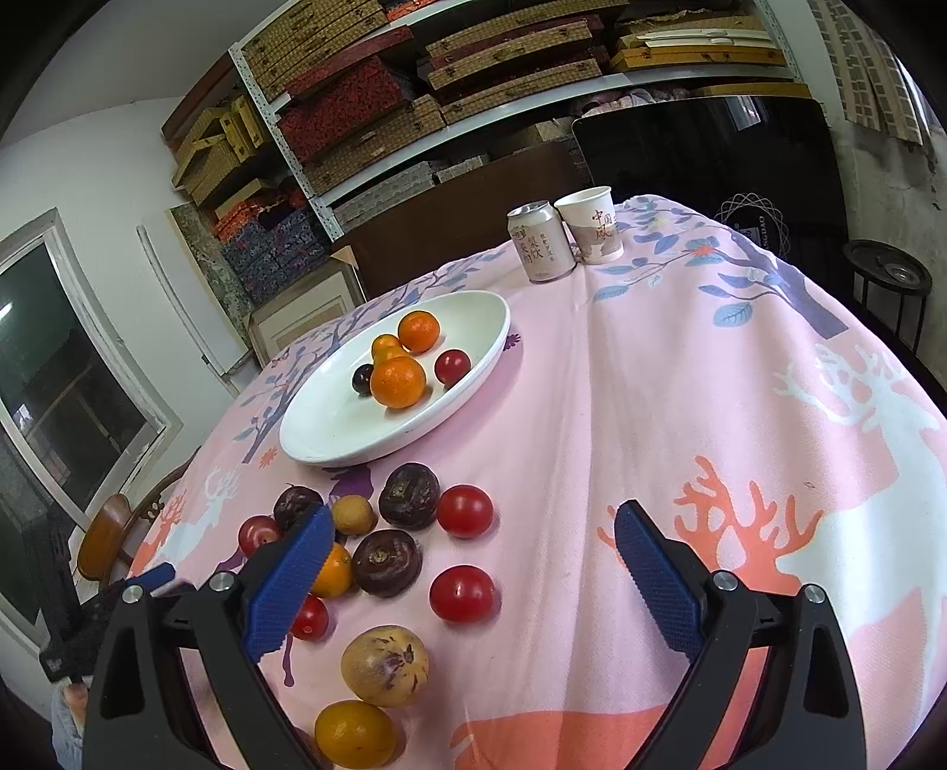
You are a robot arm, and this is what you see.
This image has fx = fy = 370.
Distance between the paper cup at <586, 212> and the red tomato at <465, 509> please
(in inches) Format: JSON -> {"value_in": 13.4}
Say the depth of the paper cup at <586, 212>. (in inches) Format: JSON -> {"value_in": 13.9}
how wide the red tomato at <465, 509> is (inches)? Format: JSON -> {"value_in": 1.2}
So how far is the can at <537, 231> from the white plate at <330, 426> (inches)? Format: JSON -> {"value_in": 12.1}
